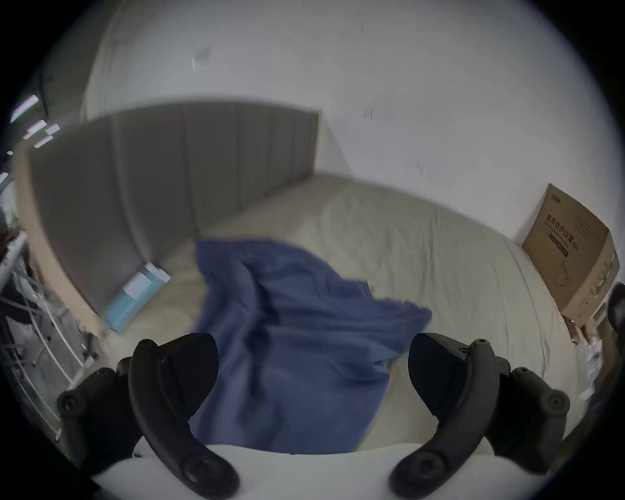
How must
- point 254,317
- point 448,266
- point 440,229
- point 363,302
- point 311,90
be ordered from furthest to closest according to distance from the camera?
point 311,90 → point 440,229 → point 448,266 → point 363,302 → point 254,317

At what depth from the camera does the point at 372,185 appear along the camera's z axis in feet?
3.12

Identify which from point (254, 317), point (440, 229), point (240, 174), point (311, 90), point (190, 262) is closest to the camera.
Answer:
point (254, 317)

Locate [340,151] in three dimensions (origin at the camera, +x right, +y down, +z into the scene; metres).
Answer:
(0.160, -0.571, 0.959)

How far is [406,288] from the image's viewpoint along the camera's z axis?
0.34 meters

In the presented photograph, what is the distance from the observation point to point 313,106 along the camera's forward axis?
85.6 cm

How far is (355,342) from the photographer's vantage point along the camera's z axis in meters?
0.23

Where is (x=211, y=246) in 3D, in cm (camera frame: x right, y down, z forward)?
(-21.2, -1.0, 35.1)

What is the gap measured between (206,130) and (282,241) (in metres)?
0.33

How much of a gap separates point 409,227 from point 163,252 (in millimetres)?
717

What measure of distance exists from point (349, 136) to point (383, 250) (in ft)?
2.56

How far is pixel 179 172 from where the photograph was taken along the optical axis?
302 millimetres

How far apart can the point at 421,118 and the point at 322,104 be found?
547 mm

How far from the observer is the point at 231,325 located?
0.764ft

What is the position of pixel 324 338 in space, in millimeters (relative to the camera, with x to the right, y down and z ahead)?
(16, 121, 239)

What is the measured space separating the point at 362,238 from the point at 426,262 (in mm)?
185

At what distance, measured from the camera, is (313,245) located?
433 millimetres

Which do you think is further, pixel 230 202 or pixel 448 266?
pixel 230 202

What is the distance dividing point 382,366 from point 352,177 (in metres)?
1.01

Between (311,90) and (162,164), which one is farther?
(311,90)

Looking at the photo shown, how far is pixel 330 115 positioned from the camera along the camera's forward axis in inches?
33.81

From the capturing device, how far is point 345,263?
39.0 centimetres
